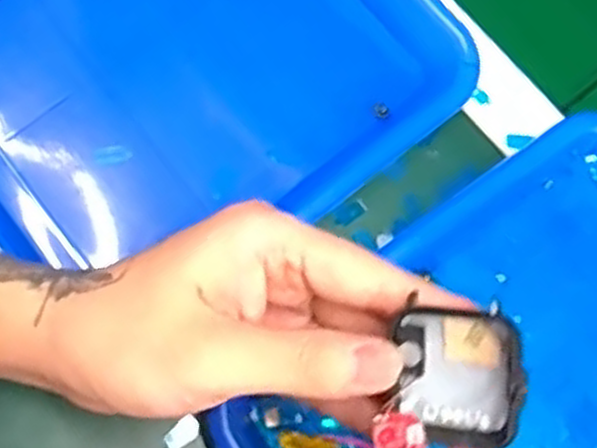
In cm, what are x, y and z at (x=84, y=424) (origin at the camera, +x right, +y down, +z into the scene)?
(-9.5, 8.7, 35.0)

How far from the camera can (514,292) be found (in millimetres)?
392

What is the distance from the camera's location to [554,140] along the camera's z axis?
0.40 metres

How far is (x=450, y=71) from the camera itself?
394 millimetres

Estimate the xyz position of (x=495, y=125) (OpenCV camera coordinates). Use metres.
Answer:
(0.097, -0.052, 0.424)

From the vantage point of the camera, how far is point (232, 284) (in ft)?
0.83

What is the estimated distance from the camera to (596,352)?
15.61 inches

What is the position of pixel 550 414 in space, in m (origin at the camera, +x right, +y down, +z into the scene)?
(0.107, 0.082, 0.381)

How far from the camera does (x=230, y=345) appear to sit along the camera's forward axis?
249 millimetres

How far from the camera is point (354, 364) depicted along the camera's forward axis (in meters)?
0.25

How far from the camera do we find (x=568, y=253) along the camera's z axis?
1.323 feet

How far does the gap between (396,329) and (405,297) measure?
0.01 metres

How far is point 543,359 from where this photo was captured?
0.39 meters
